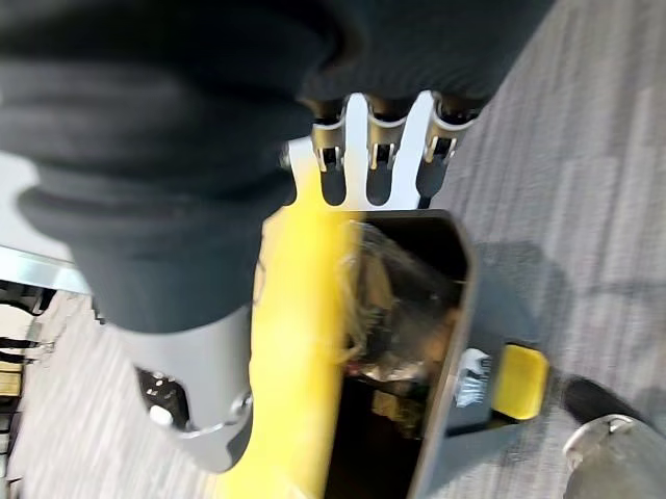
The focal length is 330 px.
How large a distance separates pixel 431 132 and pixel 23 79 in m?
0.145

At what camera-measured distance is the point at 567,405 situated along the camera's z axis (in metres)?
0.532

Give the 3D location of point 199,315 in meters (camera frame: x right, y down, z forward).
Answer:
(-0.024, 0.011, 0.068)

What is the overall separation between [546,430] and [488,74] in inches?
26.06

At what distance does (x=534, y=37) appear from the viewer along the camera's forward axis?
2.525 feet

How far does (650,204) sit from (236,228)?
755mm

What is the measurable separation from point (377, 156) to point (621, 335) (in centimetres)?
60.6

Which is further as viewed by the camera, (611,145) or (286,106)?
(611,145)

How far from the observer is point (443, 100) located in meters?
0.112

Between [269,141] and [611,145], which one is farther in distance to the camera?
[611,145]

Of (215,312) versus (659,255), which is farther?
(659,255)

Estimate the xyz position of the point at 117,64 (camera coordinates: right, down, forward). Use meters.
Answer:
(-0.026, -0.026, 0.042)

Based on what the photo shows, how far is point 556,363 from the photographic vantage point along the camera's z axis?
0.568 metres

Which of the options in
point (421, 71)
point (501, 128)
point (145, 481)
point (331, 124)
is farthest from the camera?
point (145, 481)

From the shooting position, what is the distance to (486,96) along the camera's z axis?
0.329ft

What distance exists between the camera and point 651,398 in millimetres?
472

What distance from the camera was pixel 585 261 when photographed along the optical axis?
1.910 feet

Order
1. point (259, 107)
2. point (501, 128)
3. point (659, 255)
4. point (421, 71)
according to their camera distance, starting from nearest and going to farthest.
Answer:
point (259, 107)
point (421, 71)
point (659, 255)
point (501, 128)

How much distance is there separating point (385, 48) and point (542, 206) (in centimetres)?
73.6

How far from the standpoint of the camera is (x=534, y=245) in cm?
64.5

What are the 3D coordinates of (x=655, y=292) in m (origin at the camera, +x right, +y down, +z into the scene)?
(0.532, 0.045, 0.507)

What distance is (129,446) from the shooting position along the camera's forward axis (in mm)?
1531

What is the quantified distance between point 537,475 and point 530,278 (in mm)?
342
